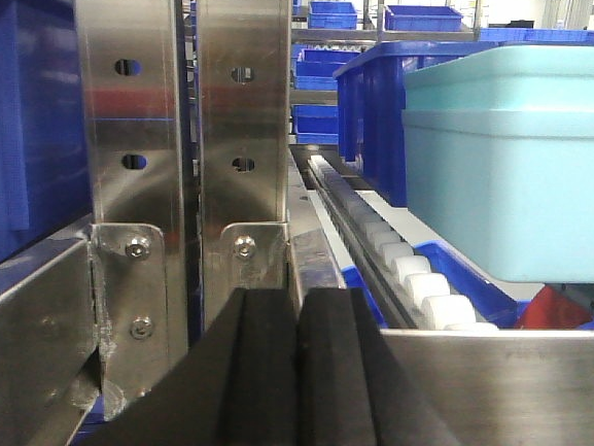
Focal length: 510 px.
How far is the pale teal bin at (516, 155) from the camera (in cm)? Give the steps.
True size ~ 13.1 cm
Edge pixels: (516, 46), (516, 280)
Size in the image = 280 - 46 = 234 px
Distance = focal length * true size / size in the image = 510 * 13.1 / 234 = 28.6 cm
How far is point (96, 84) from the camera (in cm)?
27.0
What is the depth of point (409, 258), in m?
0.360
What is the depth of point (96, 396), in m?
0.319
